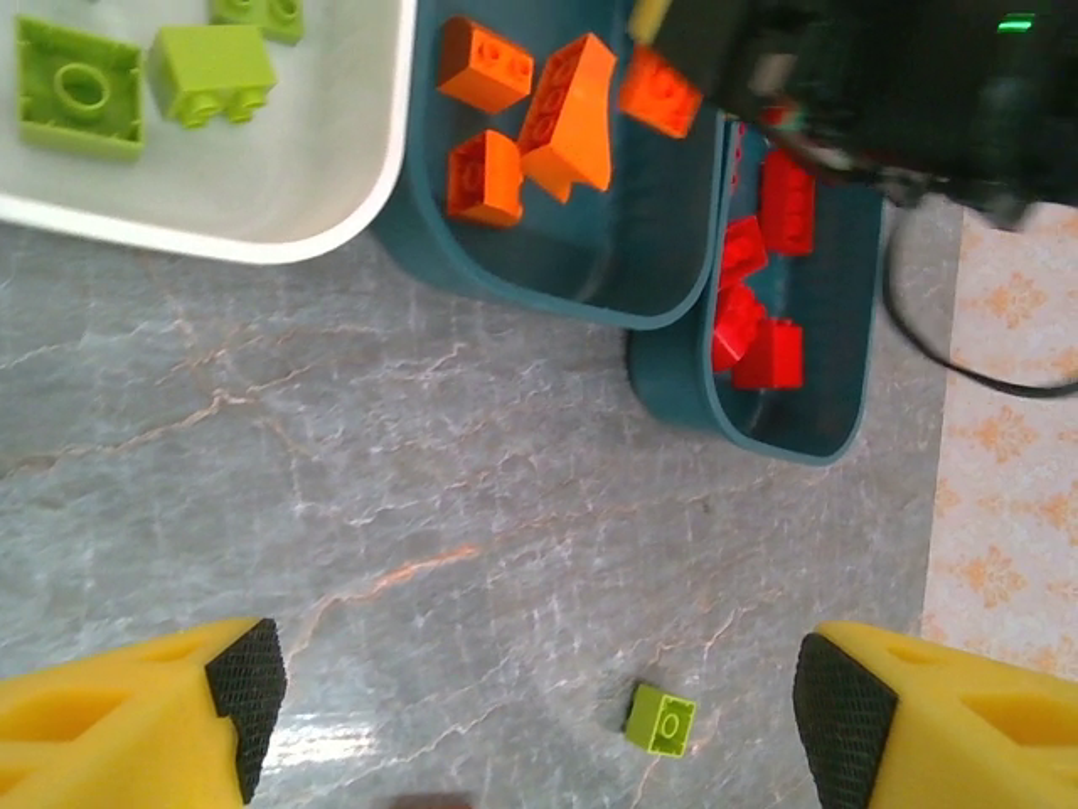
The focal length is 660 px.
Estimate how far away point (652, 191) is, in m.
0.340
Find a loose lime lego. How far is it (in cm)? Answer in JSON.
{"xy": [657, 720], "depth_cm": 36.7}
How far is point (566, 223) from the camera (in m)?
0.343
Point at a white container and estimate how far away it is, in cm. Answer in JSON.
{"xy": [202, 221], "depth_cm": 23.7}
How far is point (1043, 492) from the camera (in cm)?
61.1
